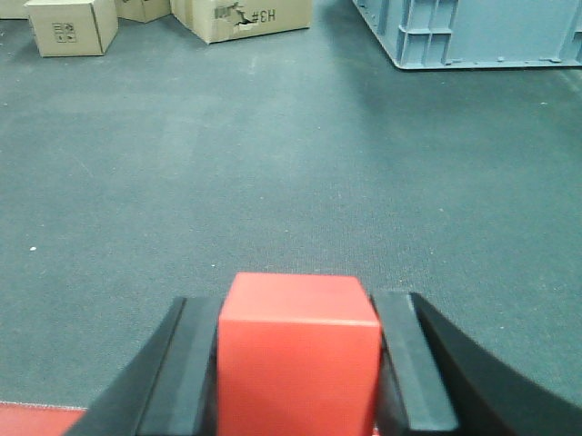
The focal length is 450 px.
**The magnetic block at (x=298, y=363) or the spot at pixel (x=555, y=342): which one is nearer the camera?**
the magnetic block at (x=298, y=363)

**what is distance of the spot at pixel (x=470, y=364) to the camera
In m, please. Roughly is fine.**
0.08 m

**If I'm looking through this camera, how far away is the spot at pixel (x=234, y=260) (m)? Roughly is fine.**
0.44 m

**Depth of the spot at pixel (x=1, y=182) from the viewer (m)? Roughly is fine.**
0.53 m

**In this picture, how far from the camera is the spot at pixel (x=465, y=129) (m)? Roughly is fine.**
0.64 m

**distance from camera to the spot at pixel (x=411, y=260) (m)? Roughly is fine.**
0.44 m

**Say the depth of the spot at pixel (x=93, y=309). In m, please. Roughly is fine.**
0.39 m

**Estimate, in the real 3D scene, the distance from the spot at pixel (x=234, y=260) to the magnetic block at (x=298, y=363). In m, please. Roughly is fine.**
0.35 m

